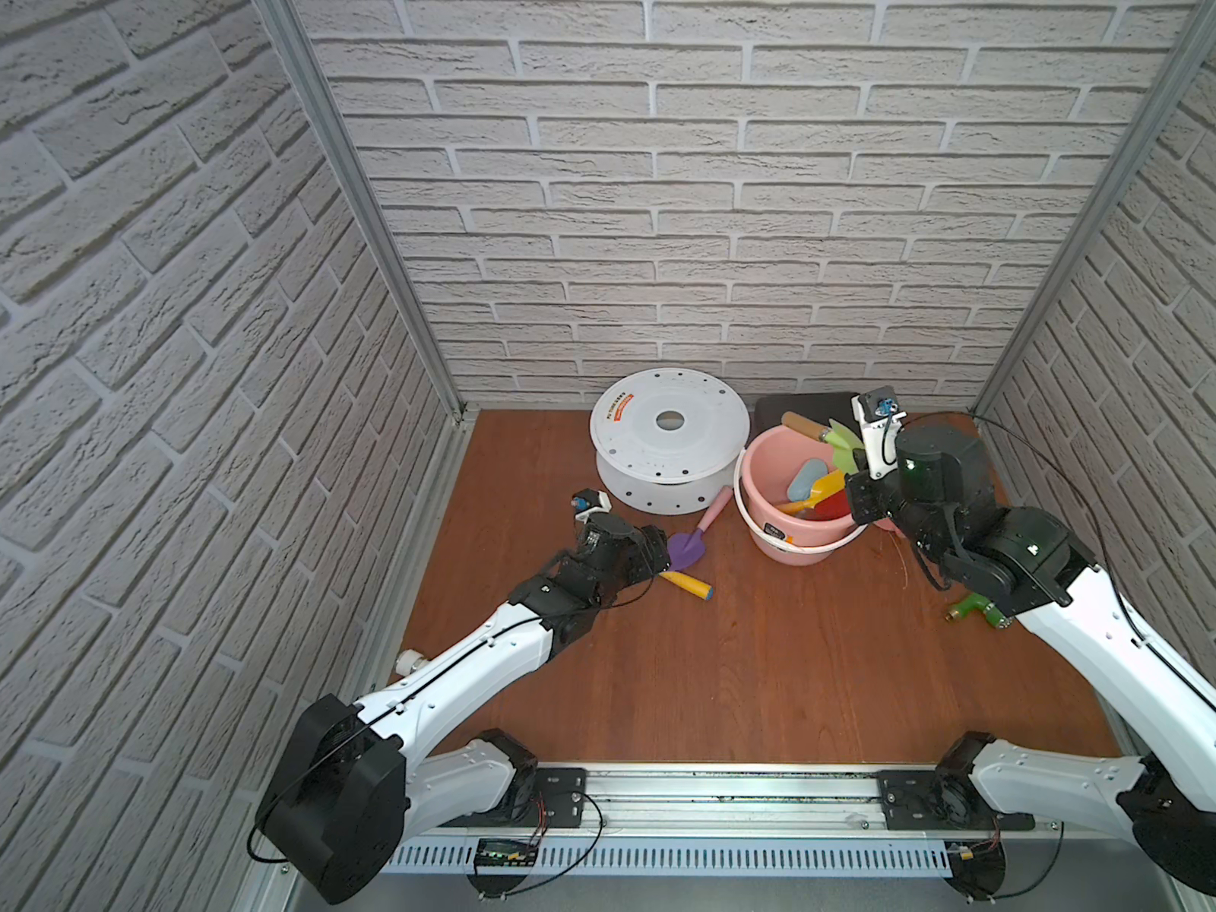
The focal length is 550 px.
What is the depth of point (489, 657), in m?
0.516
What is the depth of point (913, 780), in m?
0.776
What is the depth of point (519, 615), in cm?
56.8
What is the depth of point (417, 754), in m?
0.439
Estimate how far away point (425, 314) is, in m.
1.075
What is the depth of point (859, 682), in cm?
85.6
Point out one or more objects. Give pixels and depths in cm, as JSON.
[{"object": "white cable spool", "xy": [665, 442], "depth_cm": 104.6}]
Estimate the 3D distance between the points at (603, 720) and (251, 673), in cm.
45.8
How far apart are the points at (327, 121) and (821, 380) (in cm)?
96.6
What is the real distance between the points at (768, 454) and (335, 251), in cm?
75.1
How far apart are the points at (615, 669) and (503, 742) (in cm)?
22.8
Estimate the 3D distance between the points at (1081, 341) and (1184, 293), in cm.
20.3
